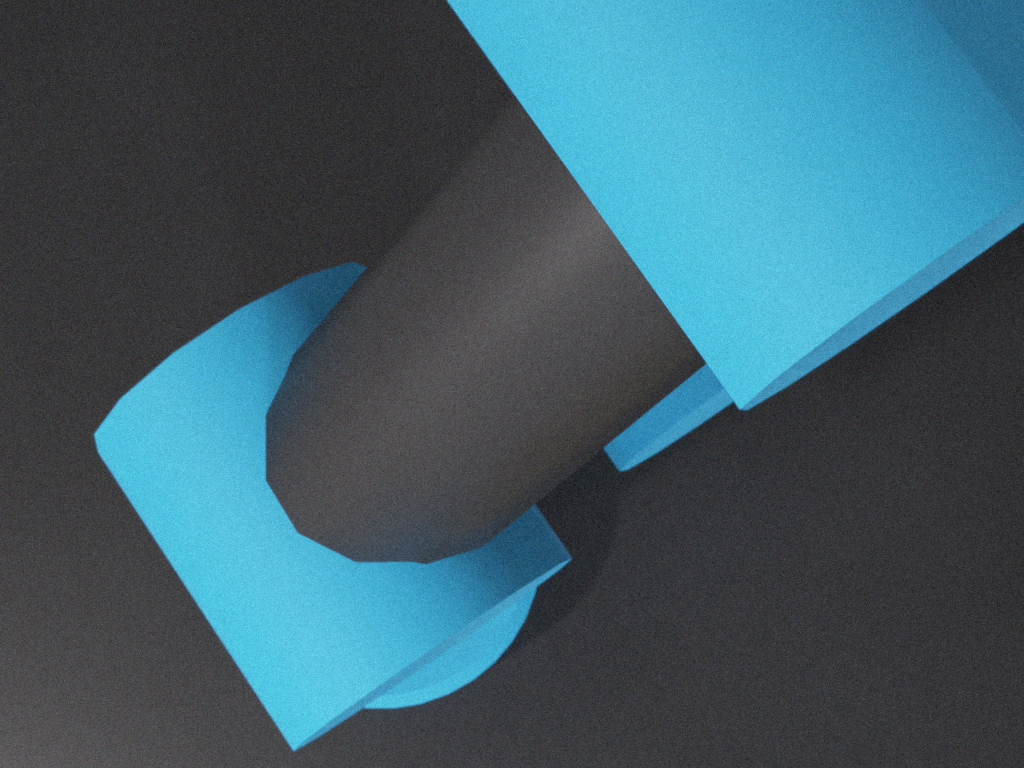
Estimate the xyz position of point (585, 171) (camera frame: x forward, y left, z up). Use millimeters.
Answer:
(264, -11, 32)

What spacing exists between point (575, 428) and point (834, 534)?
11.05 inches

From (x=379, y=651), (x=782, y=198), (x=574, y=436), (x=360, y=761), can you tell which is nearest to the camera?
(x=782, y=198)

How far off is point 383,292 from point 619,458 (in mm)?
138

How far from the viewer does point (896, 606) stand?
1.864ft

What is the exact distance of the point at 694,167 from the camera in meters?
0.24

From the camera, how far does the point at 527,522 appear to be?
1.234 ft

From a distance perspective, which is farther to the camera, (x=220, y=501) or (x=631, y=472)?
(x=631, y=472)

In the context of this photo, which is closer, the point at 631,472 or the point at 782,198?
the point at 782,198

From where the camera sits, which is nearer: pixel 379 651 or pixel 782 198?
pixel 782 198

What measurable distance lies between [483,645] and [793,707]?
0.351ft

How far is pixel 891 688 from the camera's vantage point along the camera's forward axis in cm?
56.4

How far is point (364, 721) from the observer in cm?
56.3

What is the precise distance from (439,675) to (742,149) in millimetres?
321

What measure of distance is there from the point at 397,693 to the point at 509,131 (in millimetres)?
281

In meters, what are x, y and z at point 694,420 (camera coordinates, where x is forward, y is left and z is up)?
(0.454, -0.047, -0.009)

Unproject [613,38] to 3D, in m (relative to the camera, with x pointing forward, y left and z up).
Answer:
(0.245, -0.014, 0.048)

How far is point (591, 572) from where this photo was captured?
57.0cm

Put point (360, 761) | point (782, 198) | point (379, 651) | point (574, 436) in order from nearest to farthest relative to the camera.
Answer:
1. point (782, 198)
2. point (574, 436)
3. point (379, 651)
4. point (360, 761)

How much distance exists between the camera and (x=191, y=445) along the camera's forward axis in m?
0.36

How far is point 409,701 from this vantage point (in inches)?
20.95

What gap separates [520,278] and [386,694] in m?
0.27

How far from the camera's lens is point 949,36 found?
0.766ft
